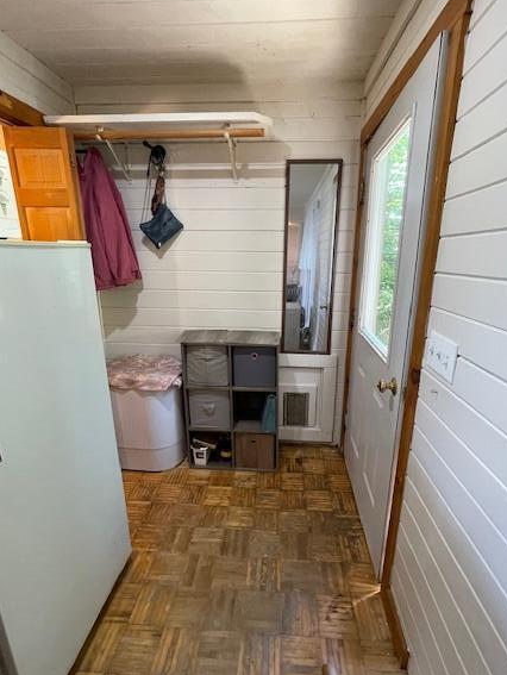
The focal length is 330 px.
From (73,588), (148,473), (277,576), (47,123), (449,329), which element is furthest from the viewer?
(148,473)

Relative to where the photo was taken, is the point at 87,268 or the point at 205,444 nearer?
the point at 87,268

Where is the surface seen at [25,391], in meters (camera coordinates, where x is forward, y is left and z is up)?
(0.96, 0.65, -0.15)

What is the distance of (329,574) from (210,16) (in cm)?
257

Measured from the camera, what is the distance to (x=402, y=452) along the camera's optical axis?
1.20 metres

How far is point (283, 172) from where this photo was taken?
81.9 inches

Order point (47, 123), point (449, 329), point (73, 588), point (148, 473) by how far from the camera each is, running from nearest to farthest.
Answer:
1. point (449, 329)
2. point (73, 588)
3. point (47, 123)
4. point (148, 473)

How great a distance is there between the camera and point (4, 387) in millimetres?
887

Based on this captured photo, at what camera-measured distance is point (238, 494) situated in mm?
2057

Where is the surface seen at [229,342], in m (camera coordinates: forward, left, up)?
(2.08, 0.15, -0.03)

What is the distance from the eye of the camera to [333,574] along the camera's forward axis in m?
1.52

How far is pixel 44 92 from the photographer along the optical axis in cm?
189

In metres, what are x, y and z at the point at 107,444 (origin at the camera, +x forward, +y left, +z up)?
(1.36, 0.59, -0.44)

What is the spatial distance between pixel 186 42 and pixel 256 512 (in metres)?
2.51

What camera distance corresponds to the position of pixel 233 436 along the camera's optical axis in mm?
2236

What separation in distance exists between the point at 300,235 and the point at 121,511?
1.85 m

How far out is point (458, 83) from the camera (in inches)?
34.5

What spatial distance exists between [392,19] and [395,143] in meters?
0.52

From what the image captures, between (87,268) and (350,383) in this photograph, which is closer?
(87,268)

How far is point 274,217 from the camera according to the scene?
2145 millimetres

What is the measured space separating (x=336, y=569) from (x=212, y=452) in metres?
1.11

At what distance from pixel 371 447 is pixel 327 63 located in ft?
6.69
